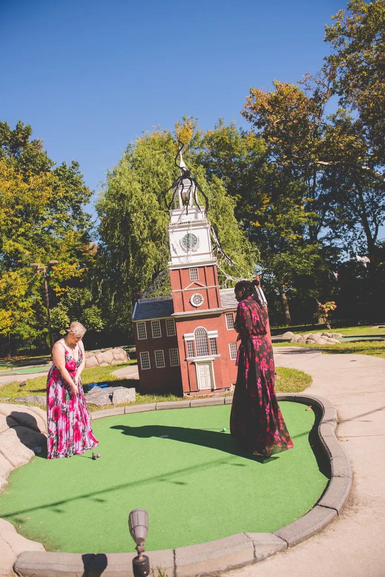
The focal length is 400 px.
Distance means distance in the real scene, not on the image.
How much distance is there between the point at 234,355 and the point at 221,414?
4.65 meters

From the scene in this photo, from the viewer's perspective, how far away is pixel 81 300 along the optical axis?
116ft

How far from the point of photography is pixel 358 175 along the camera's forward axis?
117ft

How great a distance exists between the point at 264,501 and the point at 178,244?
949 cm

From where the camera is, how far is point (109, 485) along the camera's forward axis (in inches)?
234

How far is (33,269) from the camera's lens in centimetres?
3256

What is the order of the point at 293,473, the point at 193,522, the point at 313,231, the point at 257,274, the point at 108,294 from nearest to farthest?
the point at 193,522 → the point at 293,473 → the point at 108,294 → the point at 257,274 → the point at 313,231

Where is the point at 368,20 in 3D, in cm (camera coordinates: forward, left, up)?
(2100, -936, 1419)

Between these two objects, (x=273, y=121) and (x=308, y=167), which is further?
(x=308, y=167)

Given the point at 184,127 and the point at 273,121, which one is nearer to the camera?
the point at 273,121

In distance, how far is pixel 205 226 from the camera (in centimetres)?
1341

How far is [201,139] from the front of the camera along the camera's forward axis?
34469 millimetres

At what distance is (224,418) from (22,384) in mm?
9874

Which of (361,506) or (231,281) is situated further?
(231,281)

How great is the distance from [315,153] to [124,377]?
17.6 metres

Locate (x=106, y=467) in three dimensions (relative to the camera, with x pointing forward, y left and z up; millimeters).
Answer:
(6770, 1469, -3057)

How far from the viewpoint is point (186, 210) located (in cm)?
1363

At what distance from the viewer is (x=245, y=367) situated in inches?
264

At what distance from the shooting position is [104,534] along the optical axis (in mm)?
4496

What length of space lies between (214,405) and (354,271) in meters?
31.1

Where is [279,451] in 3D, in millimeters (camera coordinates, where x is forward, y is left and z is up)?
(6445, -1420, -2653)

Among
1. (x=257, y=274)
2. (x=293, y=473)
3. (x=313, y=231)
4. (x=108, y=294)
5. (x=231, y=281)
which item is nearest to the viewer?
(x=293, y=473)

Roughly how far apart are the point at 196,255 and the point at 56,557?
10217mm
